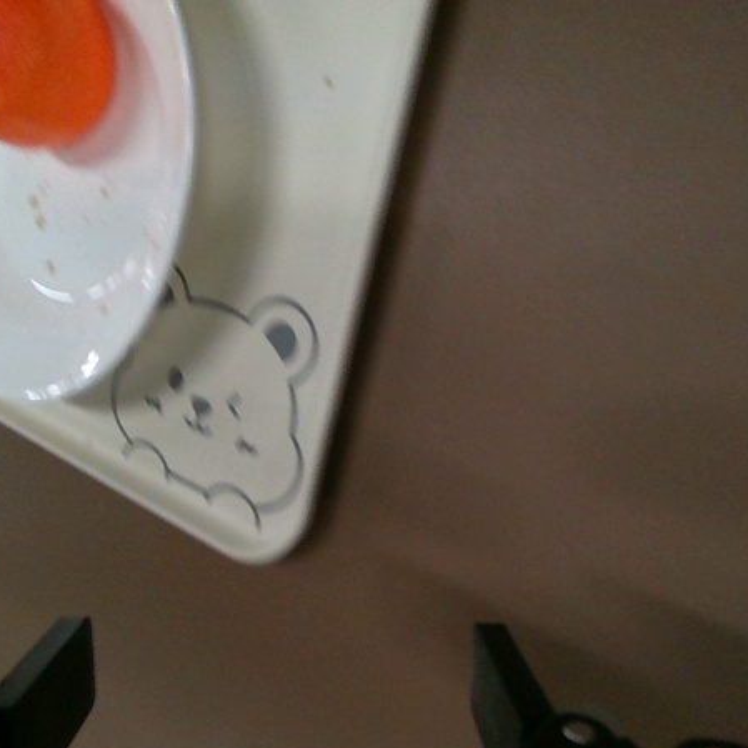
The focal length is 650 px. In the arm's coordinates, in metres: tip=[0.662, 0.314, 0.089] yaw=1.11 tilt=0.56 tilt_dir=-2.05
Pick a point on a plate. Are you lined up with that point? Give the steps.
Plate: pixel (44, 282)
Where the gripper would land: (431, 537)
Offset right in the image ≈ -0.216 m
Offset up in the image ≈ 0.106 m
Image right, in the arm's axes = (cos(yaw), sin(yaw)) = (cos(1.11), sin(1.11)) = (0.445, 0.896)
Image up, in the arm's axes = (-sin(yaw), cos(yaw)) = (-0.896, 0.445)
Move = offset right × image right + offset up × image up = -0.216 × (0.445, 0.896) + 0.106 × (-0.896, 0.445) = (-0.191, -0.146) m
Goal = tip + move = (0.662, 0.314) + (-0.191, -0.146) = (0.471, 0.168) m
Distance to move = √((-0.191)² + (-0.146)²) = 0.240 m
Lined up (within 0.02 m)? 0.240 ≥ 0.02, so no
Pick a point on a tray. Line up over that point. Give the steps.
Tray: pixel (294, 250)
Where the gripper would land: (431, 537)
Offset right in the image ≈ -0.056 m
Offset up in the image ≈ 0.109 m
Image right, in the arm's axes = (cos(yaw), sin(yaw)) = (cos(1.11), sin(1.11)) = (0.445, 0.896)
Image up, in the arm's axes = (-sin(yaw), cos(yaw)) = (-0.896, 0.445)
Move = offset right × image right + offset up × image up = -0.056 × (0.445, 0.896) + 0.109 × (-0.896, 0.445) = (-0.123, -0.002) m
Goal = tip + move = (0.662, 0.314) + (-0.123, -0.002) = (0.539, 0.312) m
Distance to move = √((-0.123)² + (-0.002)²) = 0.123 m
Lined up before moving (within 0.02 m)? 0.123 ≥ 0.02, so no
